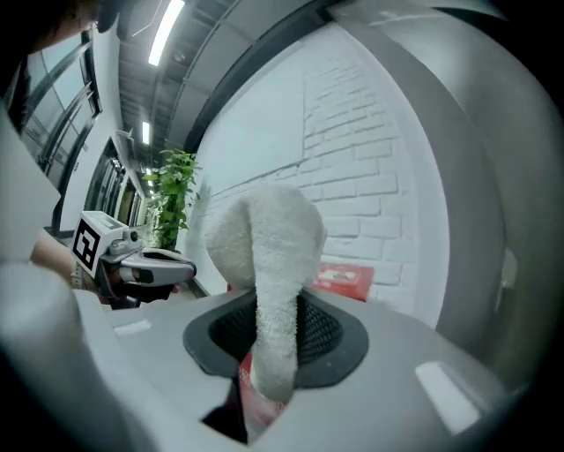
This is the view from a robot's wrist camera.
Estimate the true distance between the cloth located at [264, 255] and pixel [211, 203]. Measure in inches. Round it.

The distance is about 51 in.

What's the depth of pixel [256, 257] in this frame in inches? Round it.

Close to 3 in.

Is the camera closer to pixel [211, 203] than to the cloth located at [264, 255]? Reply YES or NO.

NO

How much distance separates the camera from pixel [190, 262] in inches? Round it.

Somewhere near 7 in.

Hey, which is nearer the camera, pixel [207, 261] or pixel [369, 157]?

pixel [369, 157]

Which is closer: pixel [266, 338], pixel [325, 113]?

Pixel [266, 338] is closest.

